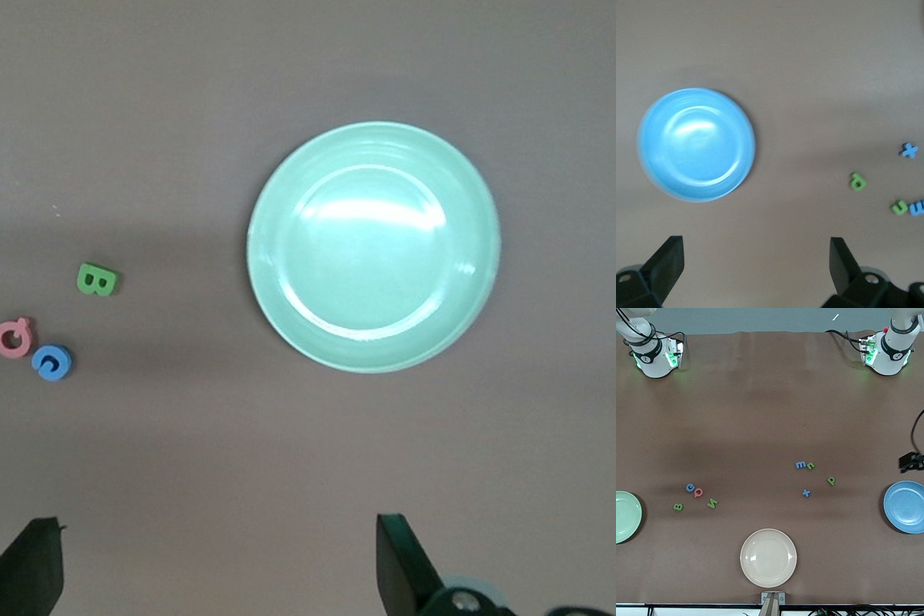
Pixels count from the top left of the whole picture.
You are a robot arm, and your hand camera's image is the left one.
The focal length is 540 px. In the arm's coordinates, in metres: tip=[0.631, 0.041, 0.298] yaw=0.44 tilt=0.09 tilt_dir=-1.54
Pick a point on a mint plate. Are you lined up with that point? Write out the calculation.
Mint plate: pixel (374, 245)
Going straight down, the gripper lands at: (250, 330)
Gap right in the picture ≈ 0.103 m
Gap up in the picture ≈ 0.071 m
Picture right, in the arm's axes = (cos(yaw), sin(yaw)) = (cos(0.44), sin(0.44)) = (0.905, 0.426)
Picture up, in the arm's axes = (-sin(yaw), cos(yaw)) = (-0.426, 0.905)
Move = gap right × picture right + gap up × picture up = 0.103 × (0.905, 0.426) + 0.071 × (-0.426, 0.905) = (0.063, 0.108) m
Target = tip + move = (0.631, 0.041) + (0.063, 0.108) = (0.694, 0.149) m
Length of the move = √(0.063² + 0.108²) = 0.125 m
Lined up (within 0.02 m)? 0.125 ≥ 0.02, so no
